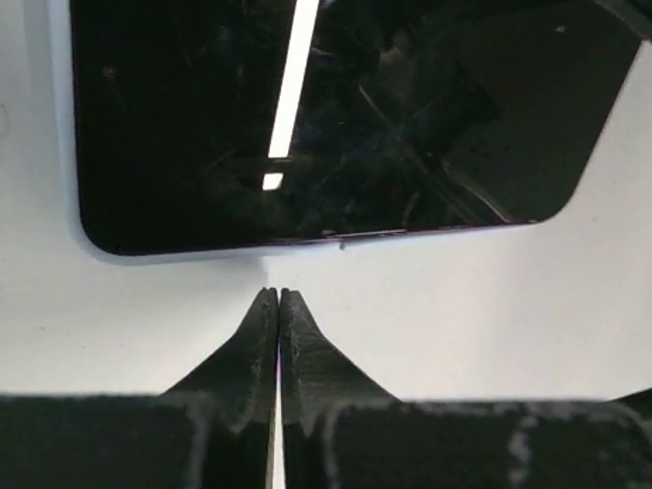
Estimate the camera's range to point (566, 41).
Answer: 14.9 cm
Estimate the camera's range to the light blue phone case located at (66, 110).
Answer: 10.3 cm
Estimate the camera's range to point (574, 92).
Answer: 16.0 cm
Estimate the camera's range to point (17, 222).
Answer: 11.8 cm
